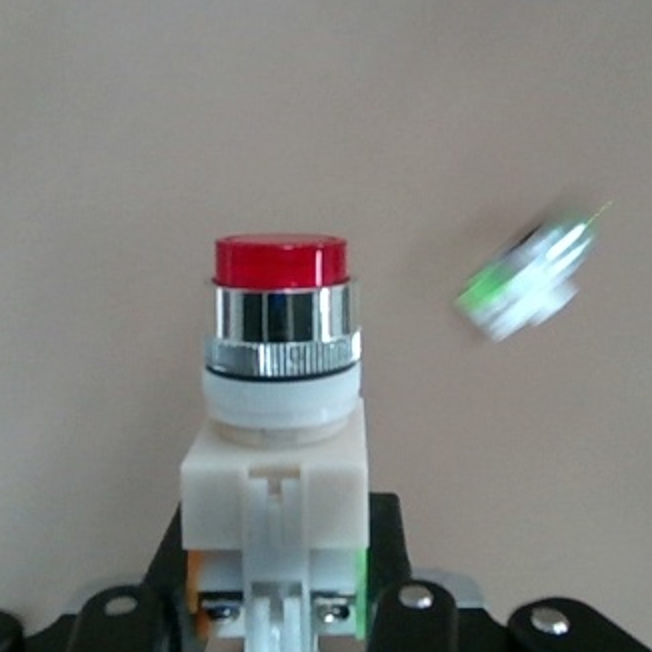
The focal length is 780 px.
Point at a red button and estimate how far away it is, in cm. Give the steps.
Position in the image: (255, 263)
Opposite edges: (217, 262), (345, 262)
Span in pixels = 345 − 217 = 128 px
Physical span ≈ 2.2 cm
Distance = focal length × physical span ÷ span in pixels = 780 × 2.2 ÷ 128 = 13.4 cm
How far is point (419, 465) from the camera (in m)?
0.436
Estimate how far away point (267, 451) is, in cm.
13.0
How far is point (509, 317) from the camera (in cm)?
38.8
